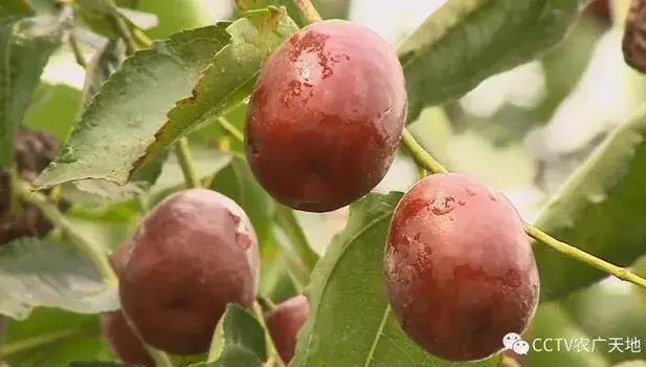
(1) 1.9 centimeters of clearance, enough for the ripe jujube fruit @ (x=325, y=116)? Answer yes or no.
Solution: no
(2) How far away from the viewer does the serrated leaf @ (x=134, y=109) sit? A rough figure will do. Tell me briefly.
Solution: 32 centimeters or so.
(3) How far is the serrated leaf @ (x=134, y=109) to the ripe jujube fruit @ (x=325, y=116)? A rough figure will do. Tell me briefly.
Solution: ~5 centimeters
